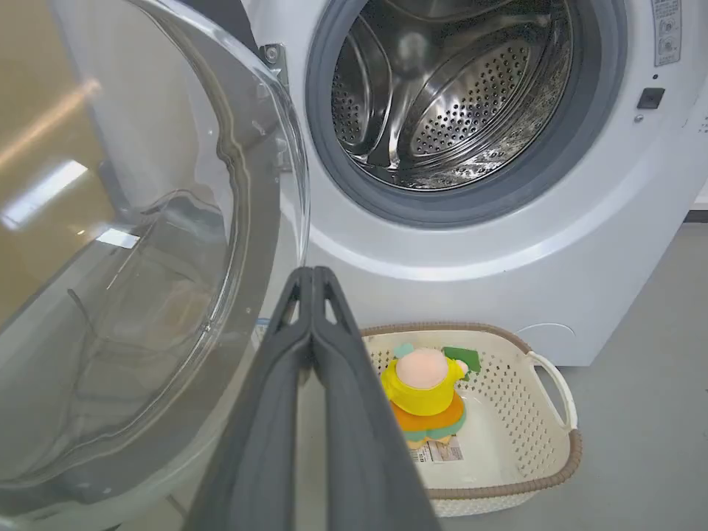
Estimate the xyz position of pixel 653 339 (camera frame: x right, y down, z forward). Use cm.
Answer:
(60.4, 15.0, 76.7)

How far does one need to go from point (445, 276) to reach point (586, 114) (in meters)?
0.263

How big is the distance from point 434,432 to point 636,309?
1.909ft

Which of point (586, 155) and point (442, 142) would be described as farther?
point (442, 142)

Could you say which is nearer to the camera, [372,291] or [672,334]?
[372,291]

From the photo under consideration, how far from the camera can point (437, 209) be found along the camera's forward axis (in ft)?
1.659

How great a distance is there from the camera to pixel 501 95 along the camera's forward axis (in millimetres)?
735

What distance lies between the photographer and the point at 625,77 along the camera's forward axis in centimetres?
39.6

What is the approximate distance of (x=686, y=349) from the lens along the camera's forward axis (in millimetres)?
748

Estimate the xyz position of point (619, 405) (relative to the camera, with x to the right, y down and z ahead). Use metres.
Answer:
(0.457, 0.243, 0.653)

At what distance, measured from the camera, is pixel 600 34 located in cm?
36.5

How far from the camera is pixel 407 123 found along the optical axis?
800 mm

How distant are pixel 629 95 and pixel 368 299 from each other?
16.16 inches

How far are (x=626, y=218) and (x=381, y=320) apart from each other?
363mm

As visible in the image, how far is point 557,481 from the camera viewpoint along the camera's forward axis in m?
0.412

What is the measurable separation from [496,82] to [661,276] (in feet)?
2.052

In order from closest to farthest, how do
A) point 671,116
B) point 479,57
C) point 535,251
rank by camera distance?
1. point 671,116
2. point 535,251
3. point 479,57

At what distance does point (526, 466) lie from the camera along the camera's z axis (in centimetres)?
52.1

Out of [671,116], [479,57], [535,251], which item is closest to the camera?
[671,116]

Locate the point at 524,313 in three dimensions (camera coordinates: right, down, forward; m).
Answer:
(0.266, 0.075, 0.591)

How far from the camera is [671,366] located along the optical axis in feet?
2.348

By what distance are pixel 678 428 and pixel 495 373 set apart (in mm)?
324

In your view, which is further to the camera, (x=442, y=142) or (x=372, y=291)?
(x=442, y=142)
